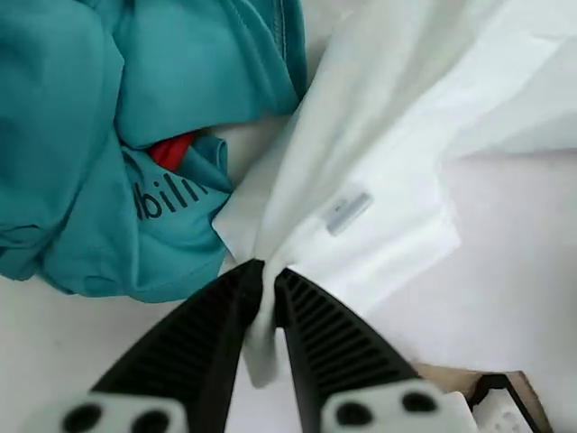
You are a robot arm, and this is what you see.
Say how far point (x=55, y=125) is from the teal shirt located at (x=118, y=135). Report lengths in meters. About 0.027 m
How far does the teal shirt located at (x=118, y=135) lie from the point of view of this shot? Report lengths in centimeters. About 18.5 cm
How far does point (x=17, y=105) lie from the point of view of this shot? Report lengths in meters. About 0.156 m
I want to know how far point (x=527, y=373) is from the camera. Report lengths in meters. About 0.248 m
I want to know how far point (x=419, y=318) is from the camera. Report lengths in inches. About 9.5 in
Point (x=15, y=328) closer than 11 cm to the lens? No
